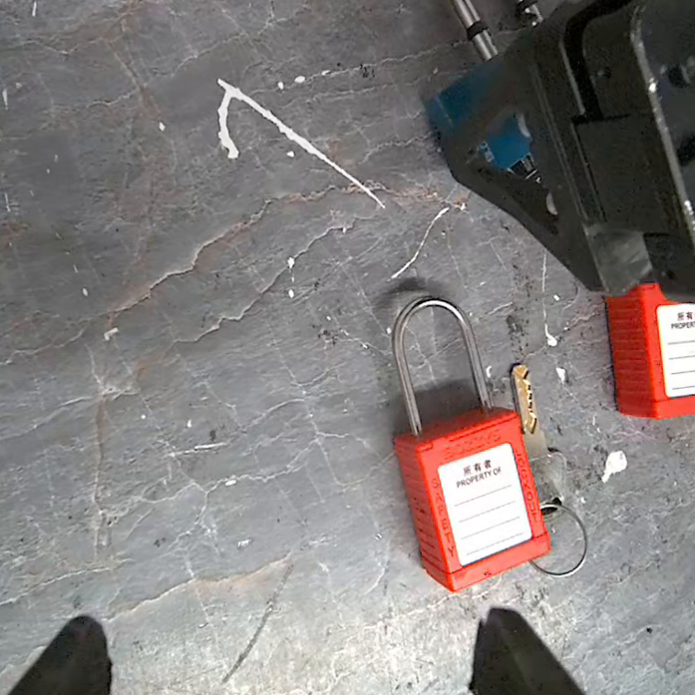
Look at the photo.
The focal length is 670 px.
depth from camera for the padlock at (464, 462)
Answer in a sentence.
Answer:
The padlock at (464, 462) is at a depth of 217 millimeters.
Before I do anything, I need to know how wide the padlock at (464, 462) is. Answer in a sentence.
Answer:
The real width of the padlock at (464, 462) is roughly 43 millimeters.
